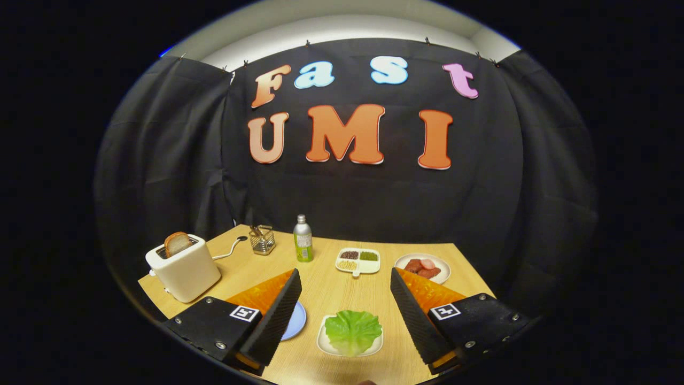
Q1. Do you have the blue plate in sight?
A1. Yep.

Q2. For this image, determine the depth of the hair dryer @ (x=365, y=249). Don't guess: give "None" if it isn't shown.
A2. None

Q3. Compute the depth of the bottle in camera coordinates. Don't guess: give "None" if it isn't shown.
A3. 57 cm.

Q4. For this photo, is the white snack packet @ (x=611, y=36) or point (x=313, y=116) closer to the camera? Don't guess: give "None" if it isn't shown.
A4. None

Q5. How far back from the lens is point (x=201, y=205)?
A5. 89 cm.

